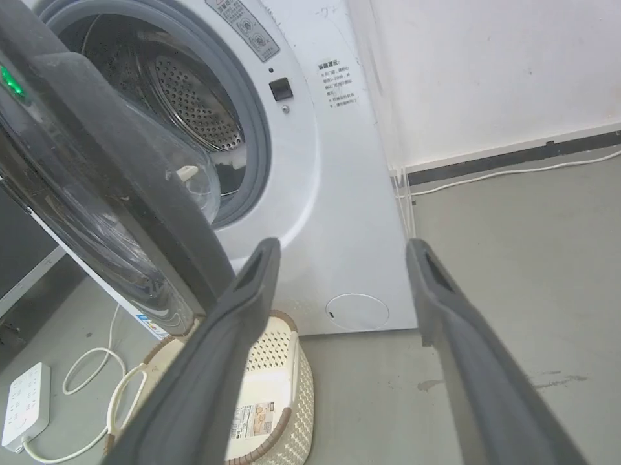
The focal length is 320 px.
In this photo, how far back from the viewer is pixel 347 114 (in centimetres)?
34.5

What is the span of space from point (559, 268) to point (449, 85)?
0.507m

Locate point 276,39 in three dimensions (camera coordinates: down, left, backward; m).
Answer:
(-0.202, 0.036, -0.329)

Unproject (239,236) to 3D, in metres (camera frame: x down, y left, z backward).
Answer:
(0.005, 0.114, -0.521)

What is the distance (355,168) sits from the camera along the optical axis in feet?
1.260

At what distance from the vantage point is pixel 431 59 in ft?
2.465

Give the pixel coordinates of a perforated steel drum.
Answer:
(193, 96)

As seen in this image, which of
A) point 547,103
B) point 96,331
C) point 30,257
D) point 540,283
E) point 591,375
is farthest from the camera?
point 30,257

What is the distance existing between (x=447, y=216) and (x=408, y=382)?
45.6 centimetres

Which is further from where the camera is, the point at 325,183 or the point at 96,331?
the point at 96,331

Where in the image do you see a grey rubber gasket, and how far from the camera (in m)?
(259, 135), 0.403 m

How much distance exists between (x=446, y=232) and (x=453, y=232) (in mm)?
17

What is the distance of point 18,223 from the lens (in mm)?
1076

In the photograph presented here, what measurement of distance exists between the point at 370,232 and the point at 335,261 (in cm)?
8.2

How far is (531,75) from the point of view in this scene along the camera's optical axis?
729 millimetres

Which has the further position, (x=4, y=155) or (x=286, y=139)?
(x=4, y=155)

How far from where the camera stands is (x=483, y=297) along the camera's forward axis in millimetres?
602

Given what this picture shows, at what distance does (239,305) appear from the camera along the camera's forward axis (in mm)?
84

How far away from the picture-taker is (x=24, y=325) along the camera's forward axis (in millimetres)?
1147
